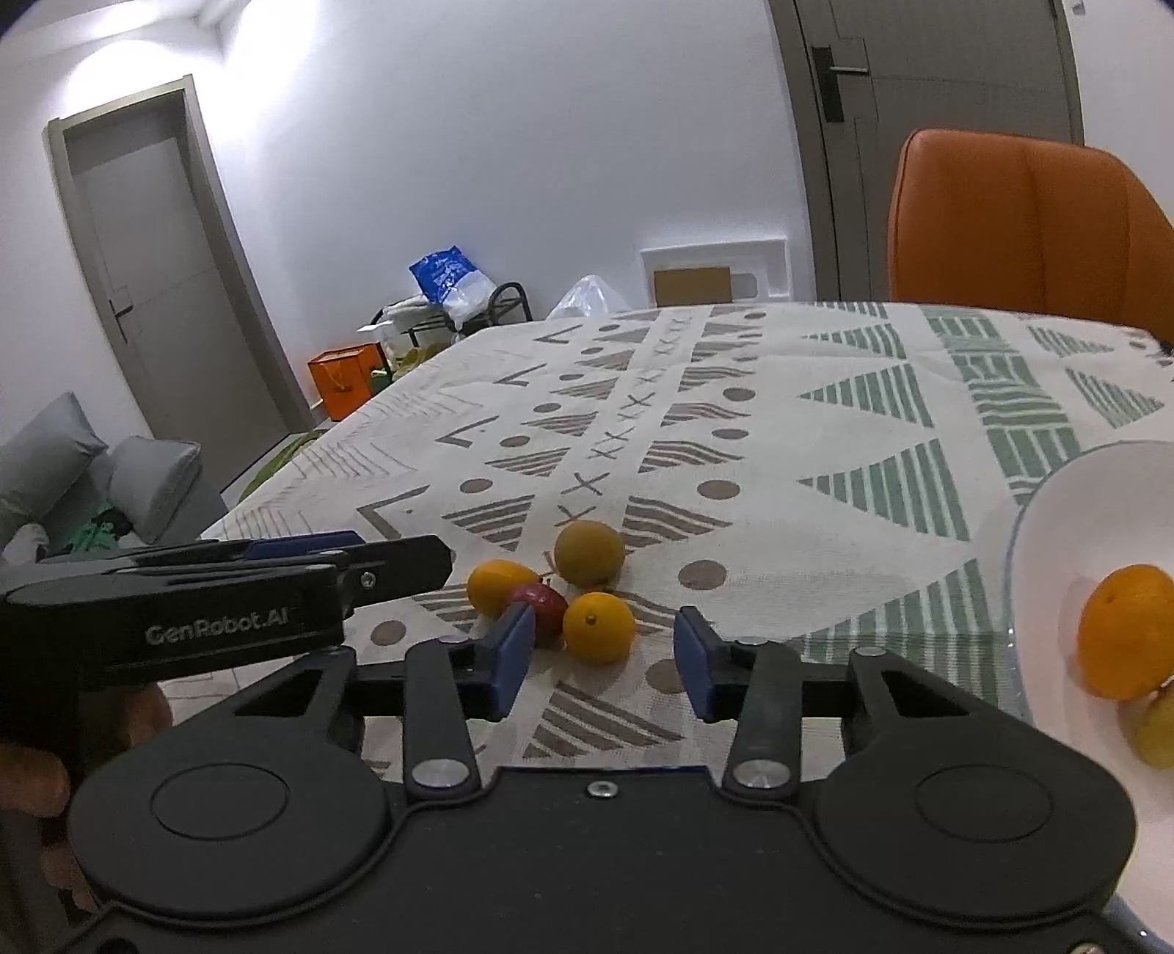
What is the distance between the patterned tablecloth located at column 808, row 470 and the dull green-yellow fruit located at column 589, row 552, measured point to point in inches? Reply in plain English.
The segment joining the patterned tablecloth and the dull green-yellow fruit located at column 589, row 552 has a length of 4.3 in.

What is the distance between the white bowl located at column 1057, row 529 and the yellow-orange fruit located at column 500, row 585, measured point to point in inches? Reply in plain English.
The segment joining the white bowl and the yellow-orange fruit located at column 500, row 585 has a length of 8.1 in.

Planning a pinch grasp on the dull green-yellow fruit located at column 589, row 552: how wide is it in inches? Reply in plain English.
Width-wise, the dull green-yellow fruit located at column 589, row 552 comes in at 1.1 in.

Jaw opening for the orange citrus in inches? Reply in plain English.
The physical width of the orange citrus comes out to 1.0 in.

